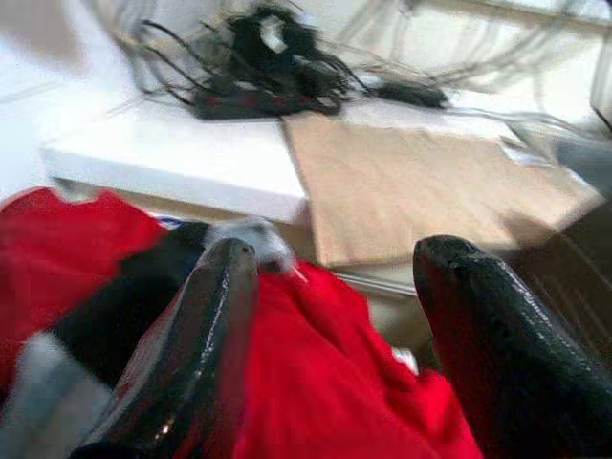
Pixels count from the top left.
Out of the red garment at column 325, row 383 and the brown cardboard sheet at column 411, row 183, the one further from the camera is the brown cardboard sheet.
The estimated depth of the point at column 586, row 230 from the camera is 321 mm.
Between the point at column 254, row 90 and the red garment at column 325, row 383, the distance is 506 mm.
The camera sees the point at column 222, row 336 at a depth of 64 mm.
Of the pair the point at column 85, row 174 and the point at column 254, row 90, the one farther out is the point at column 254, row 90.
The camera depth at the point at column 419, row 231 is 390 mm.
